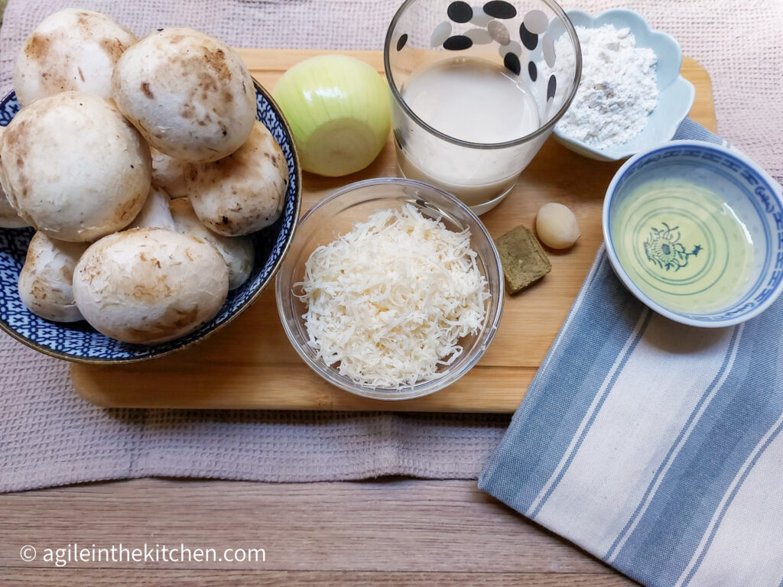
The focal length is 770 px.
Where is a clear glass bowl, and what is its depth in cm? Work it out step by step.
Location: (342, 223)
Opposite edges: (295, 234), (498, 317)
Size in the image = sqrt((498 - 295)^2 + (317 - 234)^2) = 219 px
Real size: about 12.9 cm
Depth = focal length * real size / size in the image = 770 * 12.9 / 219 = 45.4 cm
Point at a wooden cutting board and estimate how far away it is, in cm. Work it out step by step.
Location: (292, 383)
Opposite edges: (95, 401), (715, 124)
Size in the image = sqrt((715 - 95)^2 + (401 - 124)^2) = 679 px
Real size: about 39.3 cm
Depth = focal length * real size / size in the image = 770 * 39.3 / 679 = 44.6 cm
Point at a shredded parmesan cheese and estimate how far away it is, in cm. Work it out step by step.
Location: (392, 298)
Opposite edges: (311, 345), (475, 253)
Size in the image = sqrt((475 - 311)^2 + (345 - 253)^2) = 188 px
Real size: about 10.4 cm
Depth = focal length * real size / size in the image = 770 * 10.4 / 188 = 42.6 cm
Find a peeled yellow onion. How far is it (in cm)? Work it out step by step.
Location: (335, 112)
Opposite edges: (313, 58), (357, 170)
Size in the image = sqrt((357 - 313)^2 + (170 - 58)^2) = 120 px
Real size: about 6.9 cm
Depth = focal length * real size / size in the image = 770 * 6.9 / 120 = 44.3 cm
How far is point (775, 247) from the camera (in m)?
0.442
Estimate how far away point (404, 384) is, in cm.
42.6
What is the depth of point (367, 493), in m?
0.463
